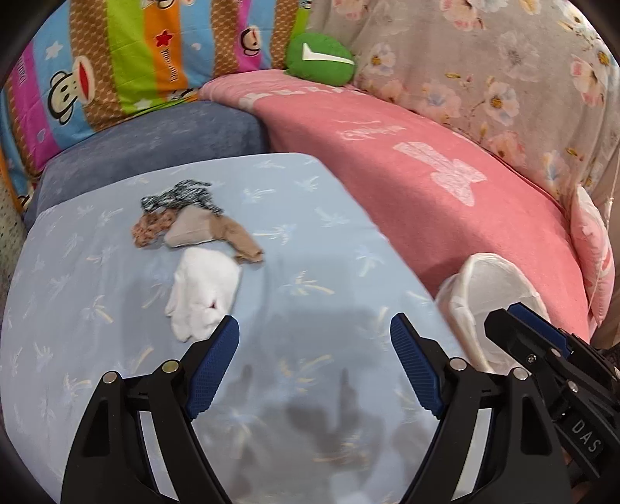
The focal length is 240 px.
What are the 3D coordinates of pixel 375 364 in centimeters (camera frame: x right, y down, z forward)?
(6.0, 11.0, 21.3)

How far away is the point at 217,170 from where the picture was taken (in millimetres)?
384

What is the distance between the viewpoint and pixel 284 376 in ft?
0.630

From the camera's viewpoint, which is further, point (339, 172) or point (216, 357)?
point (339, 172)

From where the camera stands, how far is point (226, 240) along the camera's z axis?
0.901ft

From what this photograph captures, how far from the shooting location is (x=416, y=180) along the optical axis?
0.408 m

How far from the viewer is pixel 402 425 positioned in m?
0.172

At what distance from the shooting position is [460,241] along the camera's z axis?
382 mm

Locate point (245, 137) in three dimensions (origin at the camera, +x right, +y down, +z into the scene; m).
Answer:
(-0.209, -0.346, 0.628)

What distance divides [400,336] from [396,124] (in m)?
0.728

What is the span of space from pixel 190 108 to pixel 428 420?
1018 mm

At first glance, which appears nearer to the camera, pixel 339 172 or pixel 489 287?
pixel 489 287

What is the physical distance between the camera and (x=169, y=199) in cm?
25.2

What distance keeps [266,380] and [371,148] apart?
1.493 feet

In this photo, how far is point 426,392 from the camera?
0.070 m

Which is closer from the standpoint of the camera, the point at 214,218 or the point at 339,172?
the point at 214,218

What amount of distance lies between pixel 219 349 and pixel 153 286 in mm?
194

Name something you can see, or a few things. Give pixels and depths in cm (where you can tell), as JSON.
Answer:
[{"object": "floral cover", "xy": [484, 70]}, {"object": "pink blanket", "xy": [446, 175], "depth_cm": 44.8}, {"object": "grey-blue cushion", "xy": [155, 144], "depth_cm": 46.4}, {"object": "green round cushion", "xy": [320, 58], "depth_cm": 86.3}, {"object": "light blue table", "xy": [310, 271], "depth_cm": 27.5}, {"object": "brown patterned scrap", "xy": [149, 229], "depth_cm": 23.6}]
